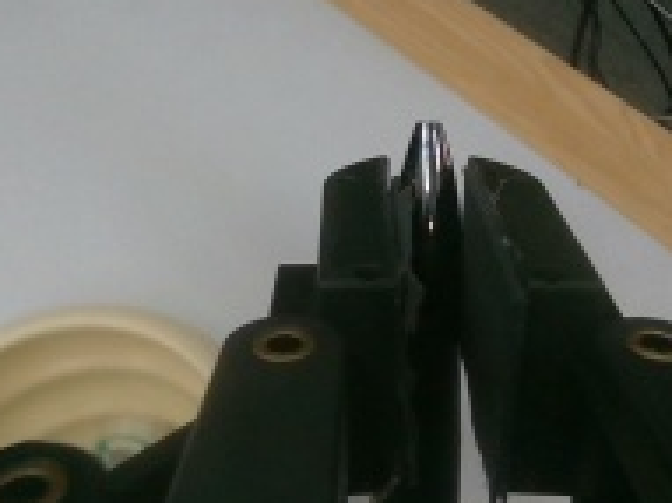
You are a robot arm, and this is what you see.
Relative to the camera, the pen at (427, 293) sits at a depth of 0.100 metres.
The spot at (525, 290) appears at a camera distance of 0.075 metres.
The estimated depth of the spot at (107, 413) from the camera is 0.253 metres.
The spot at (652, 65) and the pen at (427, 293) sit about 1.492 metres from each other.
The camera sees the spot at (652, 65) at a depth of 1.421 metres.
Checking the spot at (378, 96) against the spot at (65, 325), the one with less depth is the spot at (65, 325).
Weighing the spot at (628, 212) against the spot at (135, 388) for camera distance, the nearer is the spot at (135, 388).
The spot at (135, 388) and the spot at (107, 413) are 0.019 metres apart.
